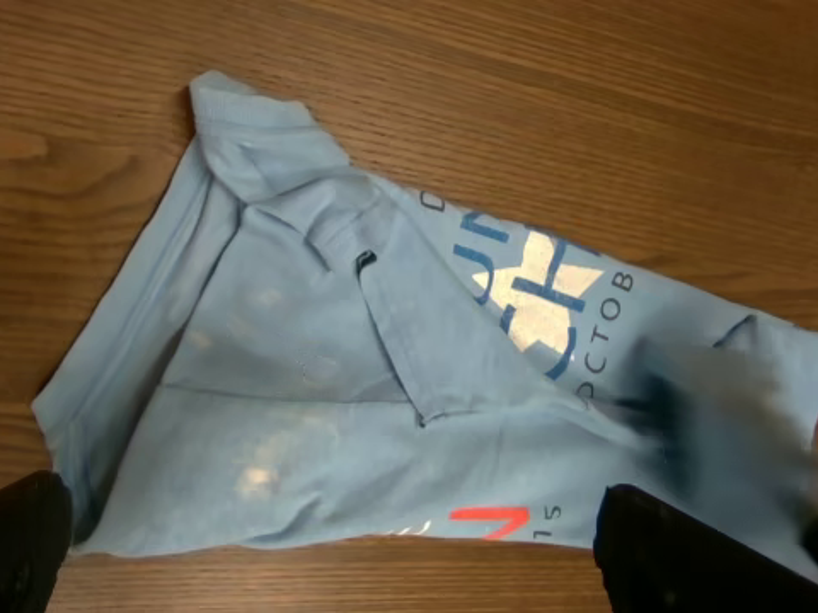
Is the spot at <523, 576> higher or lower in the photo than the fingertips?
Lower.
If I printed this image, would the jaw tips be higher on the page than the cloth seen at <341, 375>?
No.
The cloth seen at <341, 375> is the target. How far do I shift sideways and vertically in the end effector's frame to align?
Right 0.1 in; down 3.3 in.
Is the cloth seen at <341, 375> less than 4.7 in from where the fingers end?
No.
